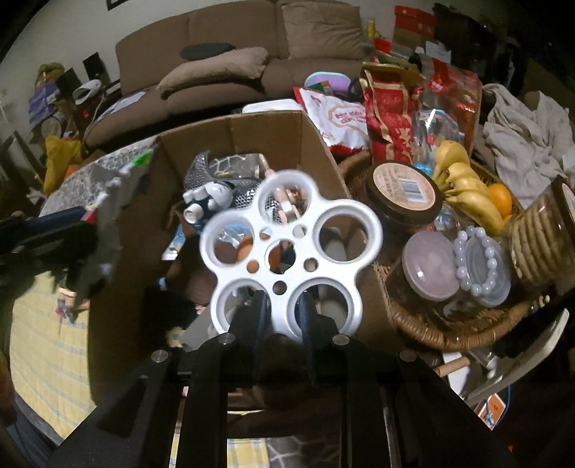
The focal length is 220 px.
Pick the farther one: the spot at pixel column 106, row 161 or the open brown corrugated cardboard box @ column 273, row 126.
The spot at pixel column 106, row 161
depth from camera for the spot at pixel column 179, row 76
74.5 cm
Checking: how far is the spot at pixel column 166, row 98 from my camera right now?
83.2 cm
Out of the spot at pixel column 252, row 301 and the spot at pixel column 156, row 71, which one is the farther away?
The spot at pixel column 156, row 71
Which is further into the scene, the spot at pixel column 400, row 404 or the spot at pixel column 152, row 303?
The spot at pixel column 152, row 303
